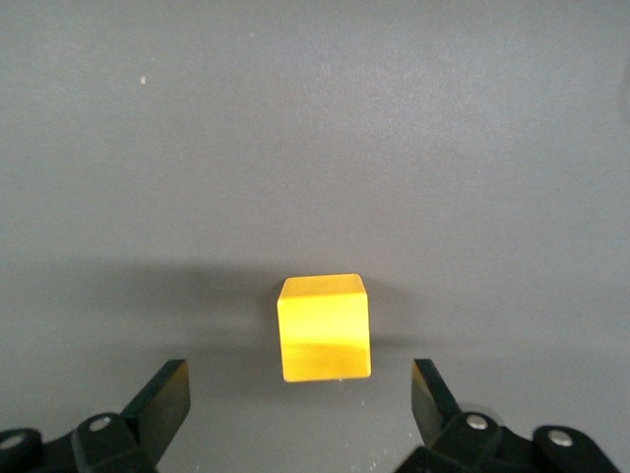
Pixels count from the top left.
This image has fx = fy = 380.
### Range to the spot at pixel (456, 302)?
That's 0.258 m.

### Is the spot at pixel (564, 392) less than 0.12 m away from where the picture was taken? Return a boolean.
false

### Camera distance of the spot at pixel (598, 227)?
0.252 m.

